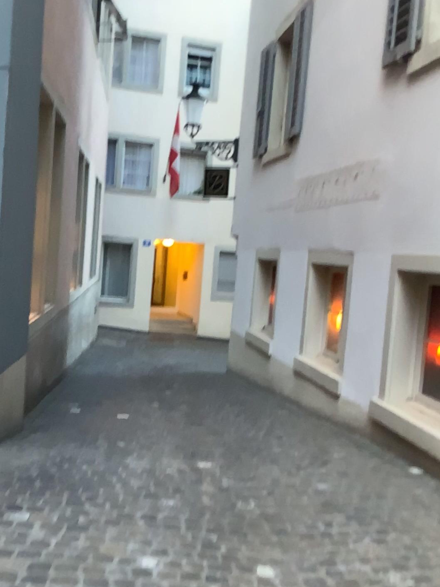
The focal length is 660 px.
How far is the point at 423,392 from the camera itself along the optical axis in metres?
4.98

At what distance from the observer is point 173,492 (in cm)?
357

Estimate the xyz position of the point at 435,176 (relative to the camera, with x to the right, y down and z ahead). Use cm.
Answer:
(152, -82, 463)

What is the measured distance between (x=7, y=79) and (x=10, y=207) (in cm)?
78

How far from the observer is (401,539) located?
3.18 metres

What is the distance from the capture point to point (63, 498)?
10.6ft

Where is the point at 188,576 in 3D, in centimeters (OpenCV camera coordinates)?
(-12, 111, 261)

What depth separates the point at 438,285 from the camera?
15.8 feet

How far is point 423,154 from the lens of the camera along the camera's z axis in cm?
484

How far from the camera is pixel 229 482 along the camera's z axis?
386 centimetres

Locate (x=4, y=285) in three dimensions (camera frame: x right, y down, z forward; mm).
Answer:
(-1349, -48, 4156)

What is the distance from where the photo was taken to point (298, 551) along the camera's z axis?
9.79ft

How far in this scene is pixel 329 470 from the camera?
427cm
